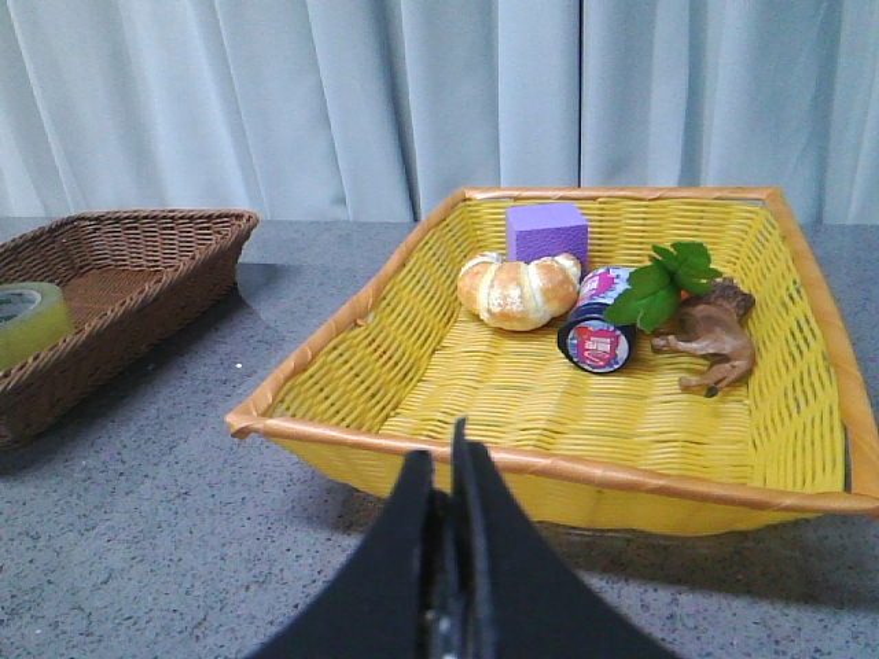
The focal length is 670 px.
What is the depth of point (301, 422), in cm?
32.3
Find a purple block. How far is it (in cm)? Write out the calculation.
Position in the image: (544, 229)
Opposite edges: (507, 238), (587, 238)
Size in pixels = 587 − 507 = 80 px
True size ≈ 6.3 cm
Distance = focal length × true size / size in pixels = 670 × 6.3 / 80 = 52.8 cm
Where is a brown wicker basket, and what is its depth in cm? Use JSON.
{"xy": [135, 273], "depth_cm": 70.5}
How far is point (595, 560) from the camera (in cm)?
33.1
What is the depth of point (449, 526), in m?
0.10
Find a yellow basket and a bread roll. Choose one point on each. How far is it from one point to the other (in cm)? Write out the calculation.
Yellow basket: pixel (618, 449), depth ≈ 39.0 cm
Bread roll: pixel (517, 295), depth ≈ 49.4 cm
Offset in the image plane ≈ 10.2 cm
Depth offset = 49.4 − 39.0 = 10.4 cm
Distance = √(offset in the image plane² + depth offset²) = √(10.2² + 10.4²) = 14.6 cm
